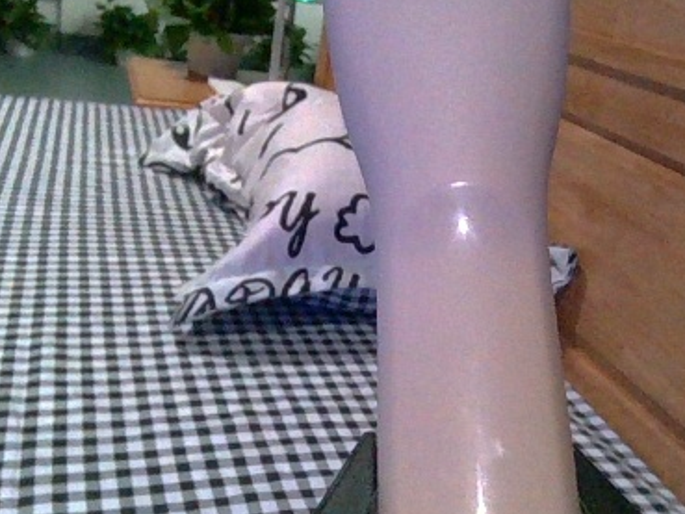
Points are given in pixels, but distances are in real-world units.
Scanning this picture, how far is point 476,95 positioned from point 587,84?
72.8 cm

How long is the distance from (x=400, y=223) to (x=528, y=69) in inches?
1.13

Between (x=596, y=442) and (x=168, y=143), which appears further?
(x=168, y=143)

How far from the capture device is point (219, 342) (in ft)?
2.385

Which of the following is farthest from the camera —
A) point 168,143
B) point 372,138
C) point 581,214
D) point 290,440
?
point 168,143

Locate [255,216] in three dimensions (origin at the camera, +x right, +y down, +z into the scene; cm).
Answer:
(-9.8, -4.6, 85.8)

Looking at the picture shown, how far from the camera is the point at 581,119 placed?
30.47 inches

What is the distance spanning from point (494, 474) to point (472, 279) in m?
0.024

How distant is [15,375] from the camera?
24.50 inches

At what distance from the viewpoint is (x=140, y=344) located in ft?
2.292

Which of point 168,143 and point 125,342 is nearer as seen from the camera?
point 125,342

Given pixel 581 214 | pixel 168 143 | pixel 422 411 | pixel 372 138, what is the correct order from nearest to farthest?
1. pixel 422 411
2. pixel 372 138
3. pixel 581 214
4. pixel 168 143

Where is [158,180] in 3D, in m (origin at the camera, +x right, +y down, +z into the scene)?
(-0.268, -0.111, 1.118)

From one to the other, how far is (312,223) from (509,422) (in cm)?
66.5

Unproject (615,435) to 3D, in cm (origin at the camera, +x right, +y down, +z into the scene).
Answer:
(26.5, 17.3, 69.1)

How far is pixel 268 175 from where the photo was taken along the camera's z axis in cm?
86.1

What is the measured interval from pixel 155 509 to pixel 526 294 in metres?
0.473

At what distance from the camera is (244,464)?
0.561m

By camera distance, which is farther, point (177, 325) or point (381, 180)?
point (177, 325)

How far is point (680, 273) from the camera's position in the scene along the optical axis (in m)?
0.636

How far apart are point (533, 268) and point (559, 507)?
0.097 ft

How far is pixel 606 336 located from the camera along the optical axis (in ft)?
2.377

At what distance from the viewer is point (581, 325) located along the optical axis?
75.9 centimetres
